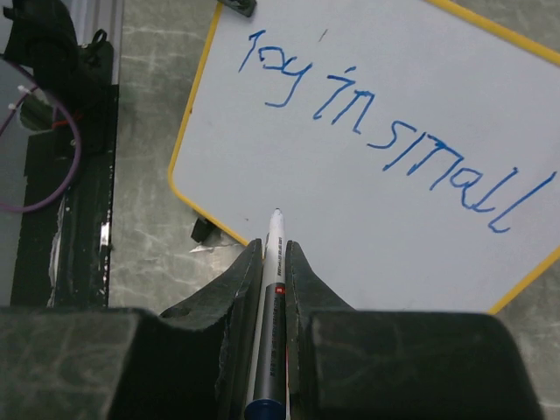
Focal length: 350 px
Question: When you look at this photo, can you tell me which of the two, point [263, 332] or point [327, 224], is positioned farther away from the camera that took it?
Answer: point [327, 224]

Question: Which of these is closer to the viewer: point [153, 262] or point [171, 119]?
Answer: point [153, 262]

Question: Camera-to-point [68, 268] range? Roughly is fine.
Answer: about 42 cm

Question: distance from camera to point [220, 292]? Roughly is fine.
Answer: about 9 cm

Question: Give me the range from the camera to point [56, 268]. Roughly is fine.
Answer: about 42 cm

Question: Please estimate how far point [56, 268] lies from point [327, 224]. Roughly is fine.
Answer: about 34 cm

